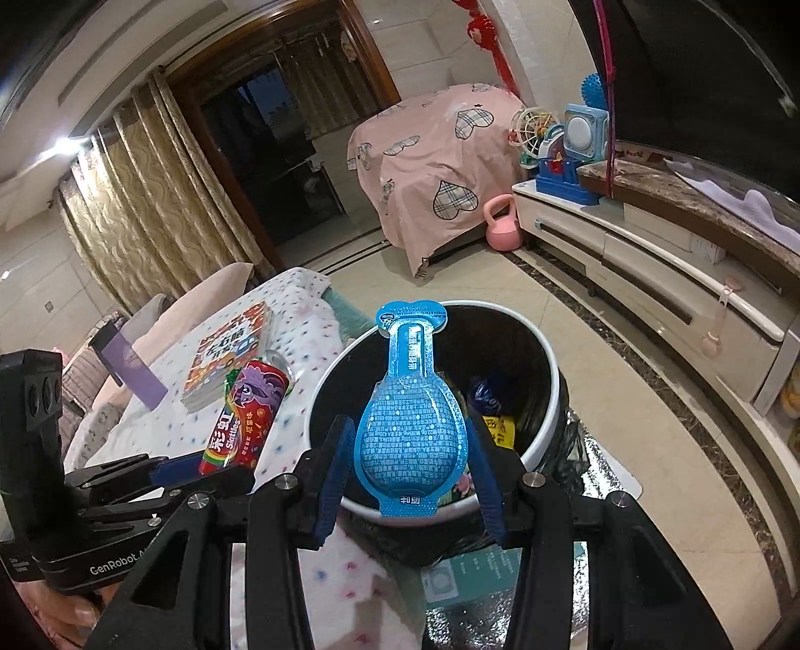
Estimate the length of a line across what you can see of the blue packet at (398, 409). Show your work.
True size ≈ 3.6 cm
Edge pixels: (364, 409), (460, 409)
Apparent size = 460 - 364 = 96 px
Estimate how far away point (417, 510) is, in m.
0.097
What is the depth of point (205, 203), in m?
1.699
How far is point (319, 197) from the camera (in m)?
3.204
